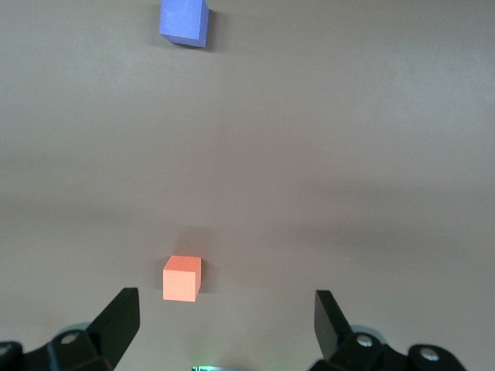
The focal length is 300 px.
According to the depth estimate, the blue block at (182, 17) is 435 millimetres from the camera.
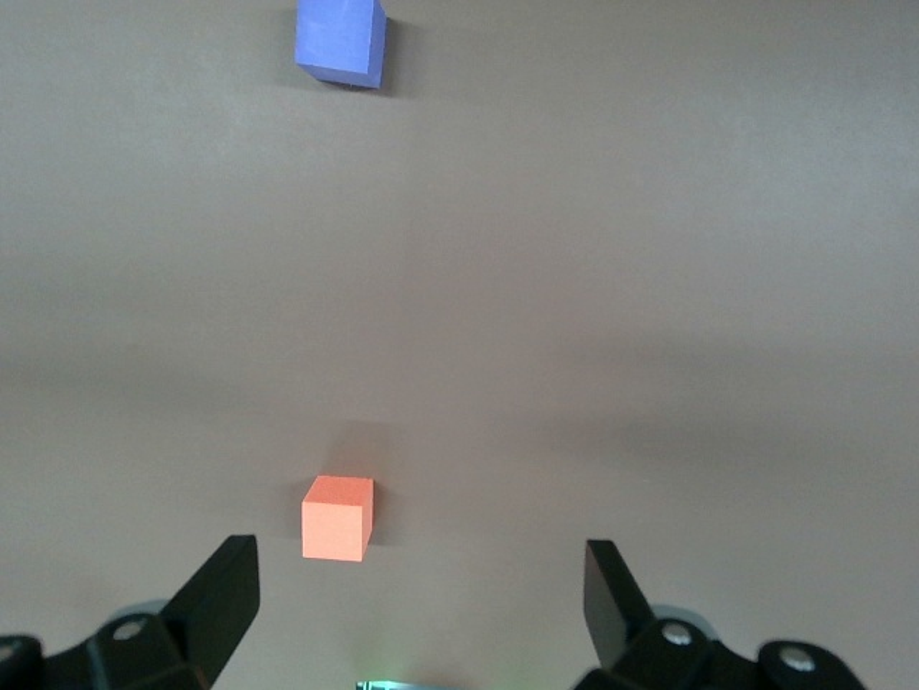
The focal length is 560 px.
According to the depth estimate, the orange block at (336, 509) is 546 millimetres from the camera.
